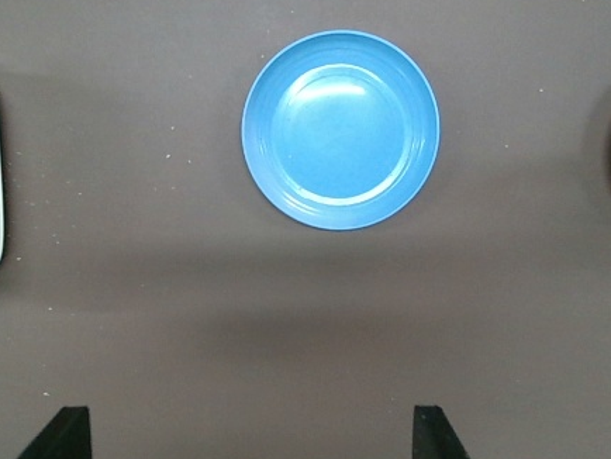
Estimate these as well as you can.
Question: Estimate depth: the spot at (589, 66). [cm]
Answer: About 56.9 centimetres from the camera.

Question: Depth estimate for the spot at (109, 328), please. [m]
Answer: 0.603 metres or so.

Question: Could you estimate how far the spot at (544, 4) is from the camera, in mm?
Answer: Approximately 556 millimetres.

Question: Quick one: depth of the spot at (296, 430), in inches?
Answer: The camera is 24.9 inches from the spot at (296, 430).

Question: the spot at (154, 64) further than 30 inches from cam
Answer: Nope

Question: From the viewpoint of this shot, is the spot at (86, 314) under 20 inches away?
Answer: Nope

